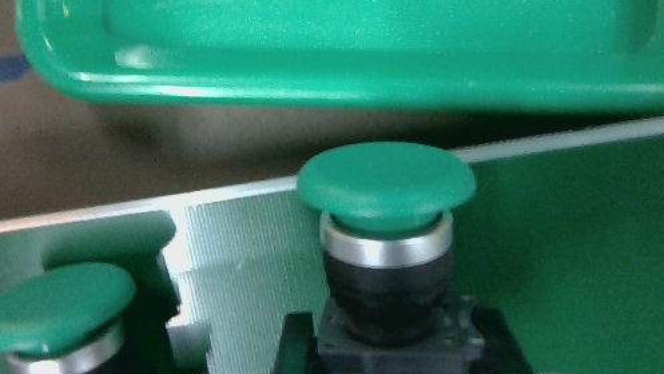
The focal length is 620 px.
Vertical misalignment, gripper frame, to the green button located at [46, 317]: how much and which way?
Answer:
0.8cm up
Could you work out how far sideways the hand must move to line up with the green button located at [46, 317]?
Answer:
8.8cm left
